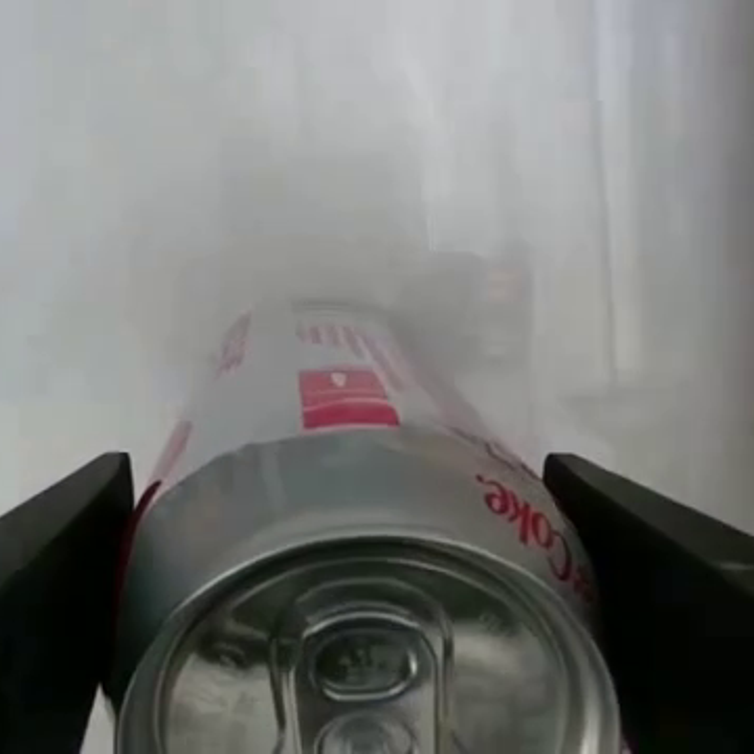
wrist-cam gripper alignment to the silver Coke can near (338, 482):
4 mm left; 18 mm up
